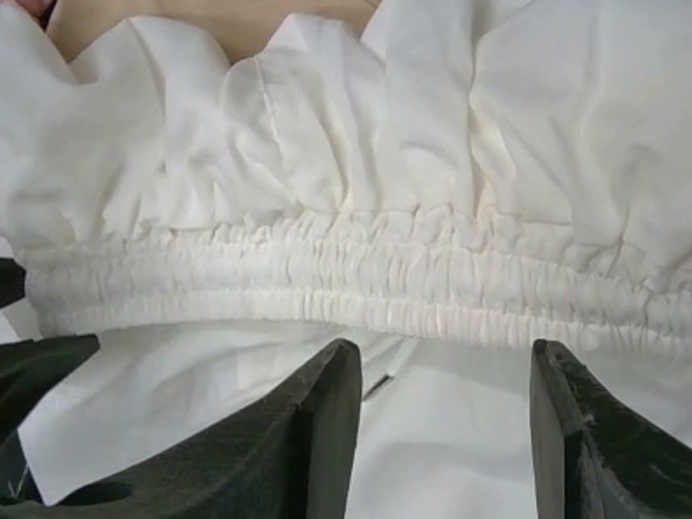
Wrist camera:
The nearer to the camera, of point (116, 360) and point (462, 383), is point (462, 383).
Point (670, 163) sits 187 millimetres from the camera.
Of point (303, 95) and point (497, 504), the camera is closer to point (303, 95).
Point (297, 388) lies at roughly 116 millimetres from the camera.
